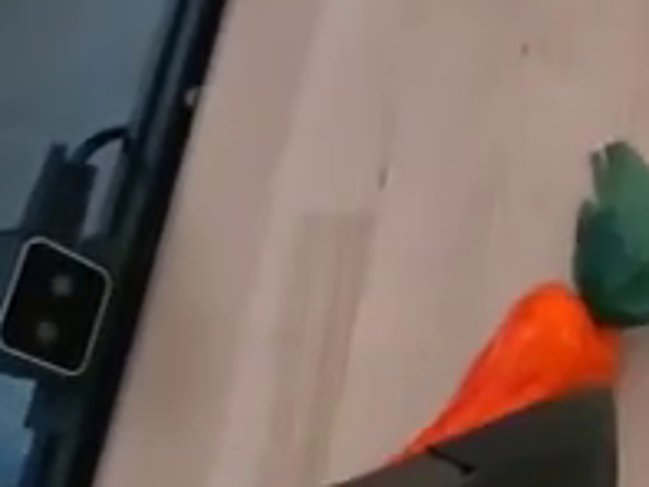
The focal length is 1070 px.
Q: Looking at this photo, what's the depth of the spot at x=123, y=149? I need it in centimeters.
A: around 47.7 cm
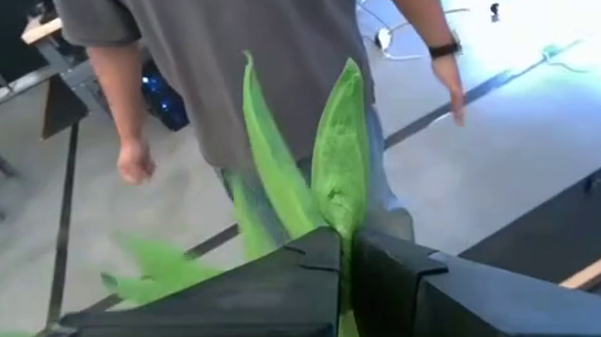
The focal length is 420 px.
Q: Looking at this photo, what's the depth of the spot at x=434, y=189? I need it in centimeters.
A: around 172.1 cm
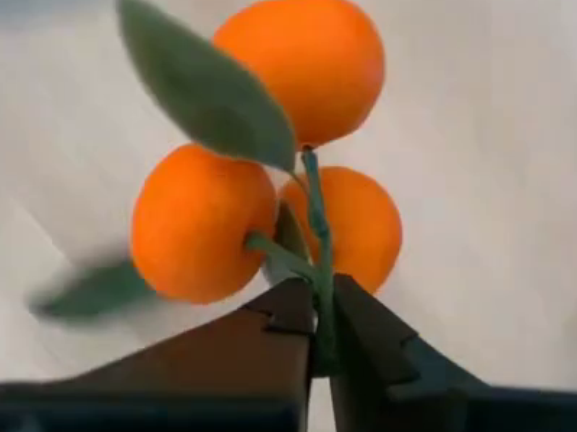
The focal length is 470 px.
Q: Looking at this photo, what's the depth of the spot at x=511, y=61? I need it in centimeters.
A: around 27.0 cm
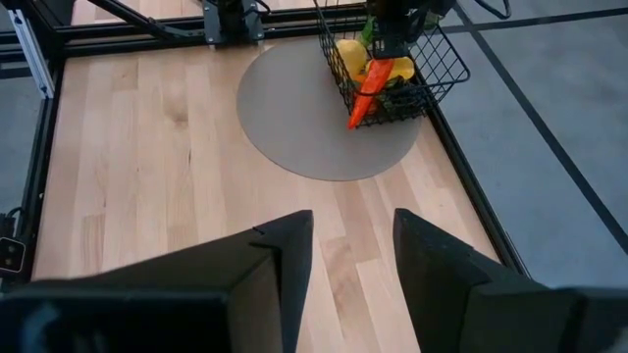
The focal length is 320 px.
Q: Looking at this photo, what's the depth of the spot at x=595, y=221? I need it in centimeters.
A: around 154.2 cm
